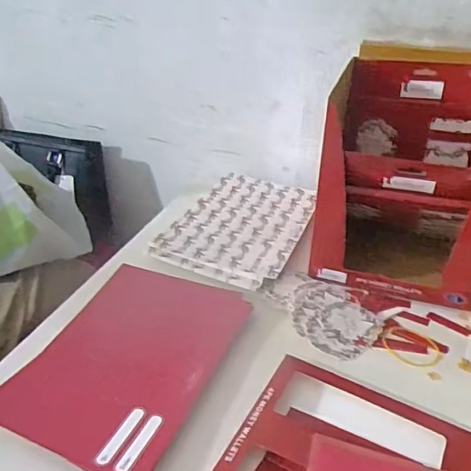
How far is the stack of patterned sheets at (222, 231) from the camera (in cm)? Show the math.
Endpoints: (157, 233), (279, 275)
True size ≈ 19.7 cm
Size in the image = √((279 - 157)² + (275 - 233)²) = 129 px
Focal length ≈ 500 px
Depth = focal length · true size / size in the image = 500 · 19.7 / 129 = 76.4 cm
